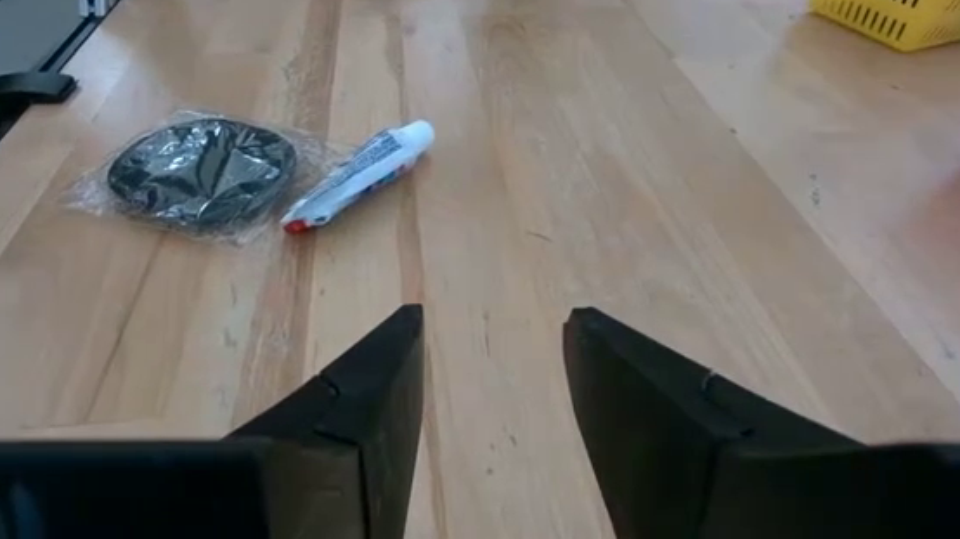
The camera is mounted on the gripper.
Which of the white tube and the plastic-wrapped dark puck is closer to the fingertips? -> The white tube is the nearer one.
